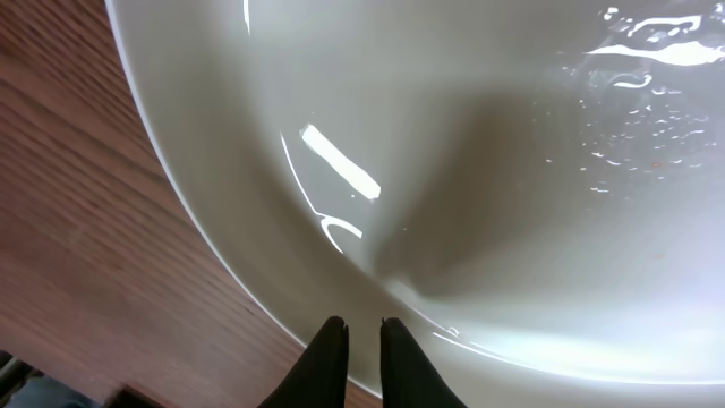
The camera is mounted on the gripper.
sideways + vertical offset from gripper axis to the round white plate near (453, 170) 2 centimeters to the right / 4 centimeters up
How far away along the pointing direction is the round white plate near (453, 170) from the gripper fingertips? 1 centimeter
